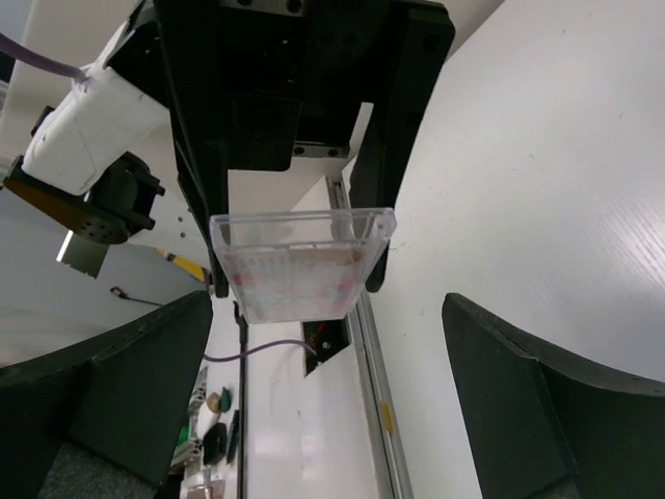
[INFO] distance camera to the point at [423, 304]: 21.3 inches.
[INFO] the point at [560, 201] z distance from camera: 17.4 inches.
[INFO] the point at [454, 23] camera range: 26.0 inches.
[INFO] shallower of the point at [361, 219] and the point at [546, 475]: The point at [546, 475].
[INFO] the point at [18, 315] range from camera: 93.8 inches.
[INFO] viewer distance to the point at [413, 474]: 18.2 inches.
